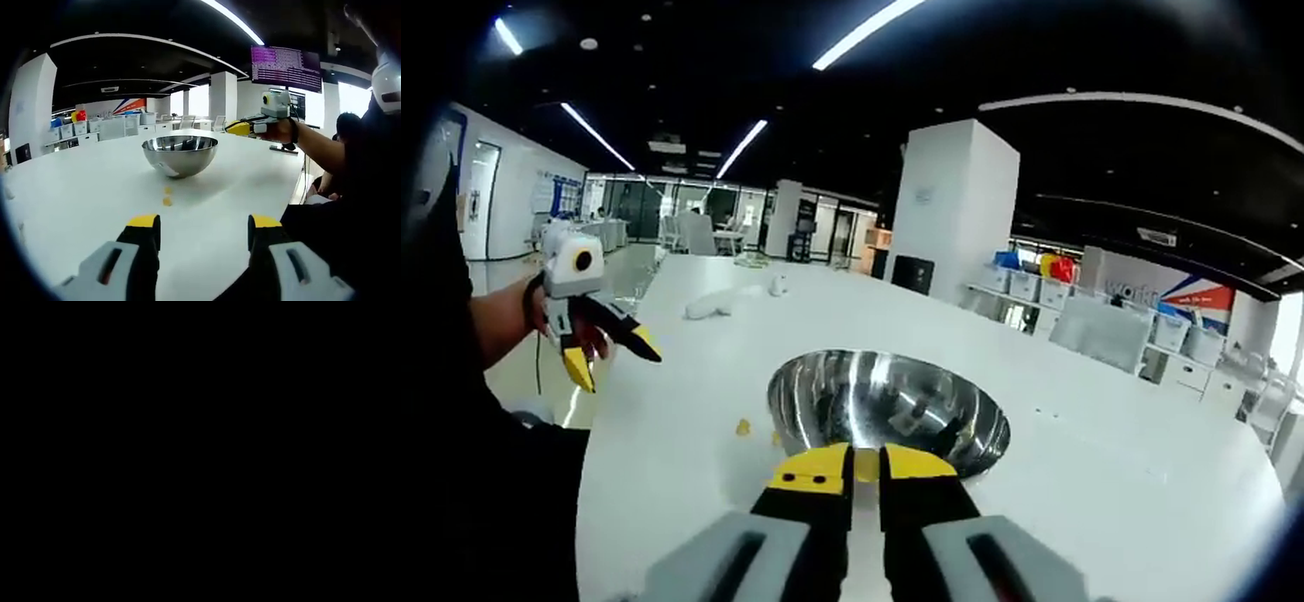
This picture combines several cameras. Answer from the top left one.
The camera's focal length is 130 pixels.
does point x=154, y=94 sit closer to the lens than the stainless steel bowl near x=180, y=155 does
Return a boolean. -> False
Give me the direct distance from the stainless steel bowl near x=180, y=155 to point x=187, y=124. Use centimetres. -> 277
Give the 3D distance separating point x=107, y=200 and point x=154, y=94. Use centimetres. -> 713
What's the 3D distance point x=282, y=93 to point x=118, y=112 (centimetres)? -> 789
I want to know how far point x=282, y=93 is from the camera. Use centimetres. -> 28
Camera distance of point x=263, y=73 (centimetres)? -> 83
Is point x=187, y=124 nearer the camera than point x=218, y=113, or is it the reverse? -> point x=187, y=124
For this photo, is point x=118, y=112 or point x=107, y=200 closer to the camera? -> point x=107, y=200
